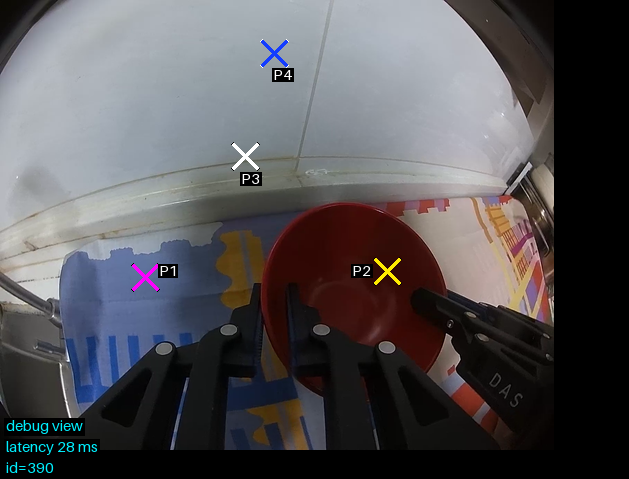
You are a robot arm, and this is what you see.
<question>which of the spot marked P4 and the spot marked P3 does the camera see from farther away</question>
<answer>spot marked P3</answer>
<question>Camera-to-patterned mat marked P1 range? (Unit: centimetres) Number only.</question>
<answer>14.1</answer>
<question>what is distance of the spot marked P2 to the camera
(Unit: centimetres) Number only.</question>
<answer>13.6</answer>
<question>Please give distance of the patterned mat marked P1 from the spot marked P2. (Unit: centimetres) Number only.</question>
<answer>18.2</answer>
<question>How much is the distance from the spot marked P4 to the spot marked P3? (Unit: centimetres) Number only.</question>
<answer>7.6</answer>
